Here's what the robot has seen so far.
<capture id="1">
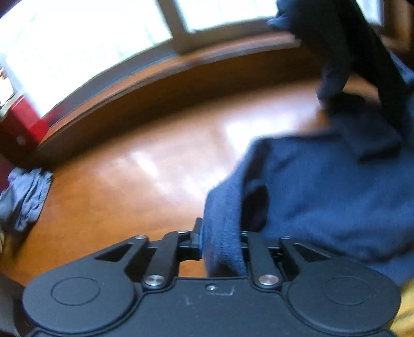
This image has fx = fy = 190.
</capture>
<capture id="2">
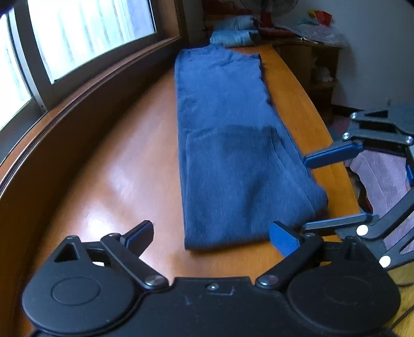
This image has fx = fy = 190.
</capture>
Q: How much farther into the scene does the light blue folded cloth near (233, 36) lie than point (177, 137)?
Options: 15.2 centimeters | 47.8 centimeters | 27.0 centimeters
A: 47.8 centimeters
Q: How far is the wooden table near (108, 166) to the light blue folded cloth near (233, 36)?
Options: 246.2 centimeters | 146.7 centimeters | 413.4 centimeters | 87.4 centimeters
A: 87.4 centimeters
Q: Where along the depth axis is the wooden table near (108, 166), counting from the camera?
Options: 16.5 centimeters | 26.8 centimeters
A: 26.8 centimeters
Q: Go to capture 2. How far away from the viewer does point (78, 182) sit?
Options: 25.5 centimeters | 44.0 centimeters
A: 25.5 centimeters
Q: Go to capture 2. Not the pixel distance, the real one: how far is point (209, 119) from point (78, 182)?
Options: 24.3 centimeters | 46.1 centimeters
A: 24.3 centimeters
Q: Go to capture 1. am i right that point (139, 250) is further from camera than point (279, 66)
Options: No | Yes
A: No
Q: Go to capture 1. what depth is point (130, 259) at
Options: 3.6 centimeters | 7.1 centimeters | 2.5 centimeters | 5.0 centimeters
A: 7.1 centimeters
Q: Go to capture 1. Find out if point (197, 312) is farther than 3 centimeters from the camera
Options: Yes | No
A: Yes
